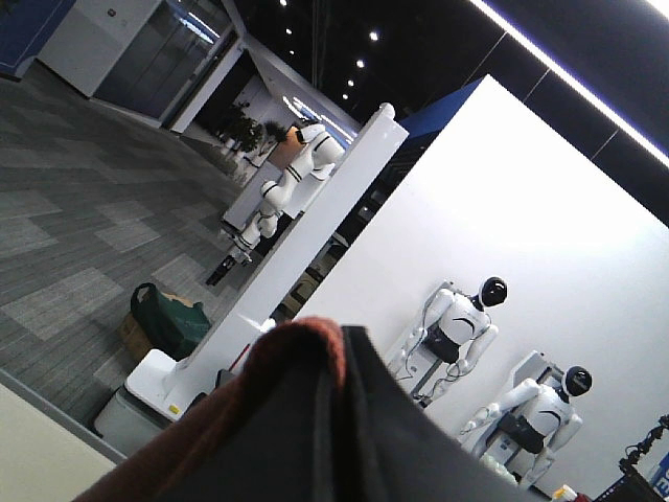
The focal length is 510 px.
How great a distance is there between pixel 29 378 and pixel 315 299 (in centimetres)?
187.1

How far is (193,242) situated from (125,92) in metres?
3.469

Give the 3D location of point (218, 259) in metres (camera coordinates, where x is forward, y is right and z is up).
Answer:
(4.850, -1.067, -0.302)

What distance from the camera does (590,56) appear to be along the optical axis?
13.360 feet

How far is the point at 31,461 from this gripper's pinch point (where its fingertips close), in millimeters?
633

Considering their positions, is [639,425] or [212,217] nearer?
[639,425]

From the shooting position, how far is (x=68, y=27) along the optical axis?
21.796 ft

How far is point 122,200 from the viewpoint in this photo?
178.22 inches

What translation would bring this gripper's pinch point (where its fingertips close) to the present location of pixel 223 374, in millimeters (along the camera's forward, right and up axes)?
(1466, -335, -419)

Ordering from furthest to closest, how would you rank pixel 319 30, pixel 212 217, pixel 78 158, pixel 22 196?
1. pixel 319 30
2. pixel 212 217
3. pixel 78 158
4. pixel 22 196

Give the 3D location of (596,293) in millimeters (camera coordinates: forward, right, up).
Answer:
(3607, 1829, -455)

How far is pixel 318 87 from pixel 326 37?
68.1cm

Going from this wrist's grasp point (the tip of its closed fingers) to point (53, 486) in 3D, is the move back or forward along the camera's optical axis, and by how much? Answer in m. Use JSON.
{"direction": "forward", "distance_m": 0.478}

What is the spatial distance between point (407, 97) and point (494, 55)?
2045 mm

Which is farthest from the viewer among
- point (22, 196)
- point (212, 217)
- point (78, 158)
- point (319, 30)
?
point (319, 30)

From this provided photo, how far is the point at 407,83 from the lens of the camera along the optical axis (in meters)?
7.009

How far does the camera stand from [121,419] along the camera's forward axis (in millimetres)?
1913

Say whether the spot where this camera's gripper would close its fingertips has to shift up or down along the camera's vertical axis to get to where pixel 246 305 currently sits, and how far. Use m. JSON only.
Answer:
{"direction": "down", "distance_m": 0.269}

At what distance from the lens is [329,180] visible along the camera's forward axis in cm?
195.4

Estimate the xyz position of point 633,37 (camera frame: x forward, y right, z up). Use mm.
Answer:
(3635, 2105, 1331)

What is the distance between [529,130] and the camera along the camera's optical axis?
358.1cm

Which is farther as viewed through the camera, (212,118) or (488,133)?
(212,118)

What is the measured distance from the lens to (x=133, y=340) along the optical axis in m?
2.608

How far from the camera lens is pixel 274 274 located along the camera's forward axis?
6.502 ft

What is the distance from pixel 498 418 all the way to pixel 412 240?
140.2 cm

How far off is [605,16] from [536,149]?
1.082m
